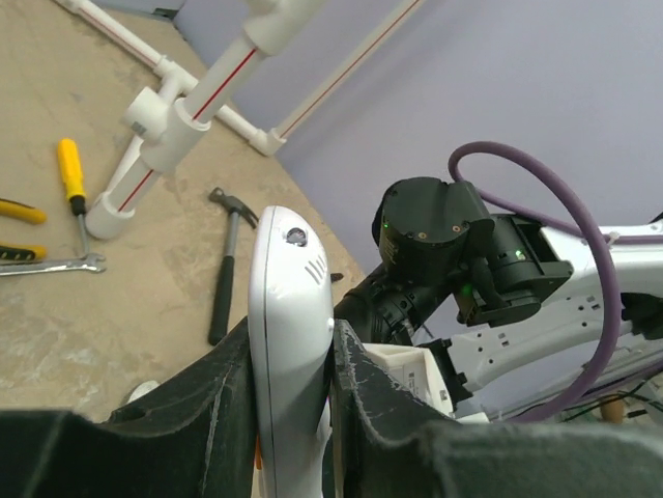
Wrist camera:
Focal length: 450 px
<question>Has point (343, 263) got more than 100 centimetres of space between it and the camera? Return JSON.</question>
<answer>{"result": false}</answer>
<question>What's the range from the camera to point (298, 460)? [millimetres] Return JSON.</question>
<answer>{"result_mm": 128}</answer>
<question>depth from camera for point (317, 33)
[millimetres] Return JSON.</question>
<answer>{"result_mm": 790}</answer>
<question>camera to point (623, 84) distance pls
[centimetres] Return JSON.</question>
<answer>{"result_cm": 66.1}</answer>
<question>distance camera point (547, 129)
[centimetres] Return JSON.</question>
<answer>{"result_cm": 71.3}</answer>
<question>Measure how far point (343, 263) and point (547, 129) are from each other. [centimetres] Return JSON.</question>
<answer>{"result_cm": 40.1}</answer>
